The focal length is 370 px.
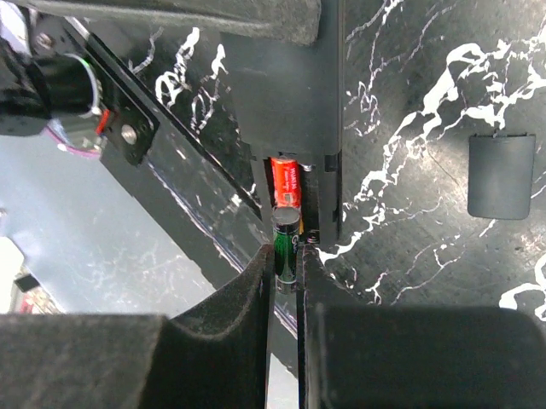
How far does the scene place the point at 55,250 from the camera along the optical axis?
0.625 meters

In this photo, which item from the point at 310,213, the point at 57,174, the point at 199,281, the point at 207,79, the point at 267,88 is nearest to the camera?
the point at 267,88

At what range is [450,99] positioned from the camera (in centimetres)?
23.6

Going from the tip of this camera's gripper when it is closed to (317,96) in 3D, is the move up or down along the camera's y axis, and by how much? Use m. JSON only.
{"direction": "up", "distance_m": 0.053}

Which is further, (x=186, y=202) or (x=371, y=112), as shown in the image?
(x=186, y=202)

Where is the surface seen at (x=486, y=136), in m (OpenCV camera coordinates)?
(0.140, -0.044, 0.230)

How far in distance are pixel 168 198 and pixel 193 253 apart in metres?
0.068

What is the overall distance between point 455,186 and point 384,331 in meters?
0.251

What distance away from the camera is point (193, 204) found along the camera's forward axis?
16.08 inches

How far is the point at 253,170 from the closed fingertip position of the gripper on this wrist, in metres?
0.036

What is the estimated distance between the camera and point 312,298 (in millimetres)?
85

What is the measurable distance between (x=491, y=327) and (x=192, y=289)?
452 mm

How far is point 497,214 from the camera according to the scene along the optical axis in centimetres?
23.7

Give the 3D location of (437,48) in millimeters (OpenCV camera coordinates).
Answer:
(106, -101, 231)

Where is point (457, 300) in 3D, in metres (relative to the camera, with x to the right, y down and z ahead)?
(0.145, 0.076, 0.277)

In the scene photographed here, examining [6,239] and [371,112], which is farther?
[6,239]

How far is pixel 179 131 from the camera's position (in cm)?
38.5

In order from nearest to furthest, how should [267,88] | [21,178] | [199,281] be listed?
1. [267,88]
2. [199,281]
3. [21,178]

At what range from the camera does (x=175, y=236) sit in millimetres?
441

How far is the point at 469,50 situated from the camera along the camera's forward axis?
0.221 meters

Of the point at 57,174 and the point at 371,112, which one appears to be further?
the point at 57,174

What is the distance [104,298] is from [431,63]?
0.559 meters

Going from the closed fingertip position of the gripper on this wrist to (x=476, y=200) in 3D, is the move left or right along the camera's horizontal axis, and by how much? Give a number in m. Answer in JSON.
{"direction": "right", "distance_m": 0.135}

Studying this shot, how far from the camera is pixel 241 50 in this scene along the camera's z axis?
114 mm

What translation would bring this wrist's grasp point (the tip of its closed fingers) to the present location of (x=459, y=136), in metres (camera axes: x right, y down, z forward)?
(0.120, -0.065, 0.090)

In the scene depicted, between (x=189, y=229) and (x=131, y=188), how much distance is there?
94 mm

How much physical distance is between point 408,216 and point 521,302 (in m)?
0.102
